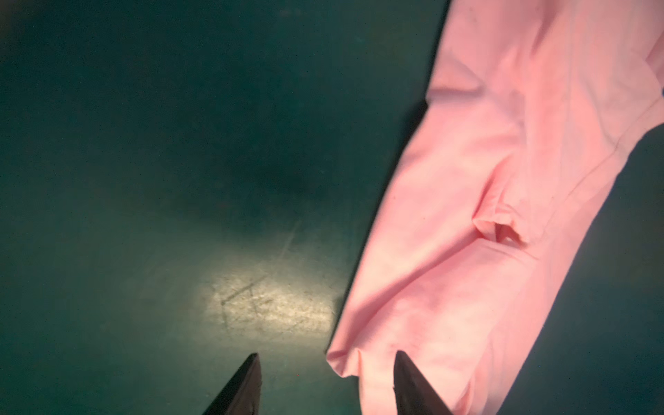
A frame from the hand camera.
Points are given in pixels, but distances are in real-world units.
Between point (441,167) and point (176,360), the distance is 21.8 centimetres.
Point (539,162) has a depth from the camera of 18.7 centimetres.
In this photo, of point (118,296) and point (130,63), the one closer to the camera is point (130,63).
